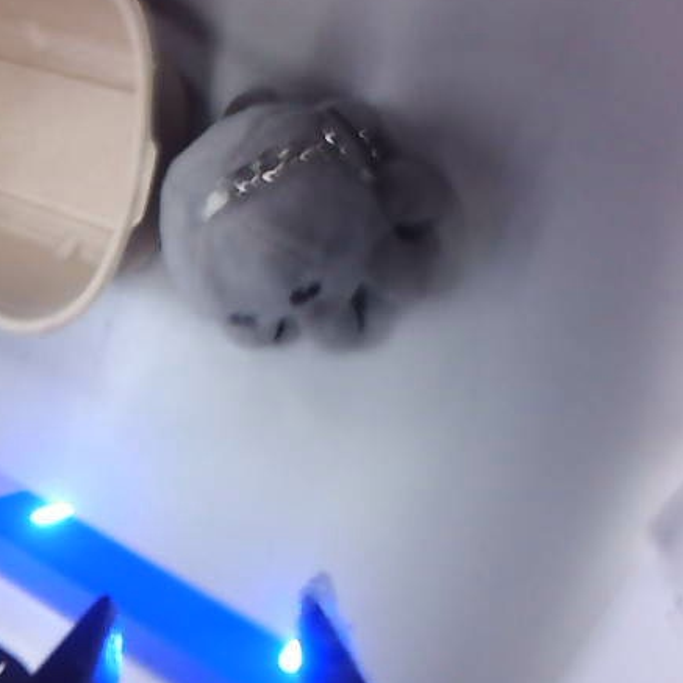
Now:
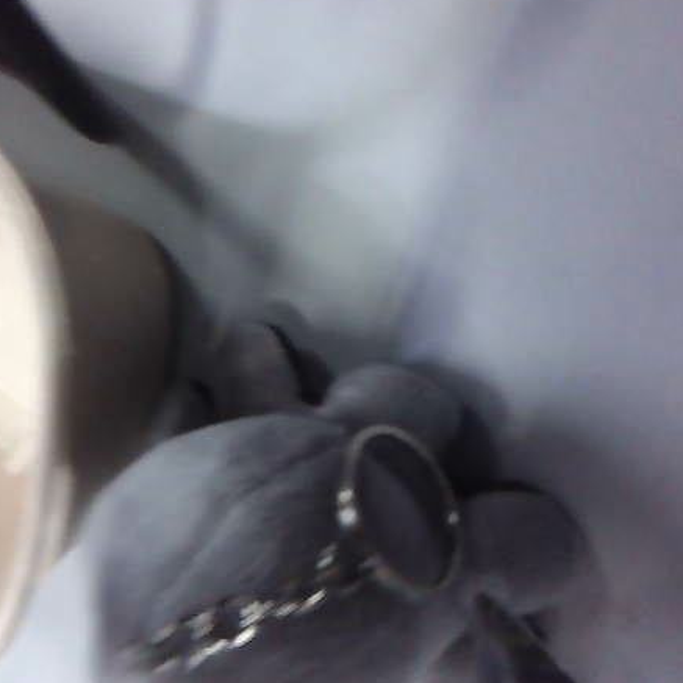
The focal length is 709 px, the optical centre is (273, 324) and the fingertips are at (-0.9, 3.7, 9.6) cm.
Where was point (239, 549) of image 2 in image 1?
[271, 134]
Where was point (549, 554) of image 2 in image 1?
[431, 186]
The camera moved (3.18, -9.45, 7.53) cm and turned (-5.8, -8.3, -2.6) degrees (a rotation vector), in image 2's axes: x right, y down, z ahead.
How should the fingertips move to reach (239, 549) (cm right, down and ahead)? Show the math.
Match in image 1: (271, 134)
Lens distortion: small
Without the rotation = (271, 134) rotated by (5.8, 8.3, 2.6) degrees = (387, 54)
Disparity in y = 54 - 549 = -495 px
Pixels from centre = 54 - 324 = -270 px
Depth = (focal length * move down - pixels from centre * move ahead) / disparity = (709 * (-9.45) - (-270) * 7.53) / (-495) = (-6700.05 - (-2033.1)) / (-495) = -4666.95 / (-495) = 9.4 cm
Right of the camera = (x - centre x) * depth / focal length = (239 - 273) * 9.4 / 709 = -0.5 cm
Down from the camera = (y - centre y) * depth / focal length = (549 - 324) * 9.4 / 709 = 3.0 cm
From the fingertips = (right, down, depth) - fingertips = (-0.5, 3.0, 9.4) - (-0.9, 3.7, 9.6) = (0.4, -0.7, -0.2) cm
Between the fingers? yes
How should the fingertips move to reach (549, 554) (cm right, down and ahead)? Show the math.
Match in image 1: (431, 186)
Lens distortion: small
Without the rotation = (431, 186) rotated by (5.8, 8.3, 2.6) degrees = (557, 112)
Disparity in y = 112 - 554 = -442 px
Pixels from centre = 112 - 324 = -212 px
Depth = (focal length * move down - pixels from centre * move ahead) / disparity = (709 * (-9.45) - (-212) * 7.53) / (-442) = (-6700.05 - (-1596.36)) / (-442) = -5103.69 / (-442) = 11.5 cm
Right of the camera = (x - centre x) * depth / focal length = (549 - 273) * 11.5 / 709 = 4.5 cm
Down from the camera = (y - centre y) * depth / focal length = (554 - 324) * 11.5 / 709 = 3.7 cm
From the fingertips = (right, down, depth) - fingertips = (4.5, 3.7, 11.5) - (-0.9, 3.7, 9.6) = (5.4, 0.0, 1.9) cm
Between the fingers? no
